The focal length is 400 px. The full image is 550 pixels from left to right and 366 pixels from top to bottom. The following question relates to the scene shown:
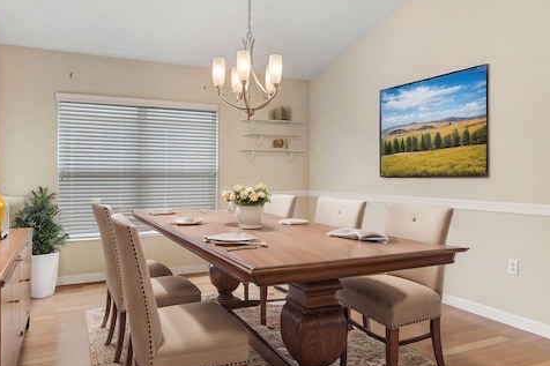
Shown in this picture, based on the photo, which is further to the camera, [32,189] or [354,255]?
[32,189]

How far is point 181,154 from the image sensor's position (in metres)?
4.78

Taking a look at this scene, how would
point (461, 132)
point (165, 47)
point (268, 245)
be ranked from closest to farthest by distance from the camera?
point (268, 245), point (461, 132), point (165, 47)

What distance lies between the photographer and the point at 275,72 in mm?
2759

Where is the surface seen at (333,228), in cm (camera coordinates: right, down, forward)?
(38, 30, 269)

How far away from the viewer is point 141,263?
1538 mm

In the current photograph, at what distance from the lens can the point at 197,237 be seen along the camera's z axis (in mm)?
2136

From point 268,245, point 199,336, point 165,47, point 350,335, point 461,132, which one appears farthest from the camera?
point 165,47

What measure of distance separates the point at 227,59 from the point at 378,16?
1701mm

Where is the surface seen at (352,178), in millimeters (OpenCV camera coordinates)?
(910, -55, 4841)

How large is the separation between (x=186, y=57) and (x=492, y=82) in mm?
3066

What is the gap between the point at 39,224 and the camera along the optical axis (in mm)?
3683

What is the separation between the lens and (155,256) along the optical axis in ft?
15.0

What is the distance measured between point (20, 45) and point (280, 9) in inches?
104

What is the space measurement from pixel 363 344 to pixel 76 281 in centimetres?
305

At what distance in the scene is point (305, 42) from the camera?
4.64 metres

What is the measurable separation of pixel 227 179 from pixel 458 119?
264 centimetres

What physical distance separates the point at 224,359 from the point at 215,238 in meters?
0.58

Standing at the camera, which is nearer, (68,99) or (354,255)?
(354,255)

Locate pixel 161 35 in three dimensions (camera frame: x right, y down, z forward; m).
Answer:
(-1.18, -1.53, 4.10)

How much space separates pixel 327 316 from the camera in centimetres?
194

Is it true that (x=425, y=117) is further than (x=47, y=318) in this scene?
Yes

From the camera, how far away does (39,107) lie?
4.01m
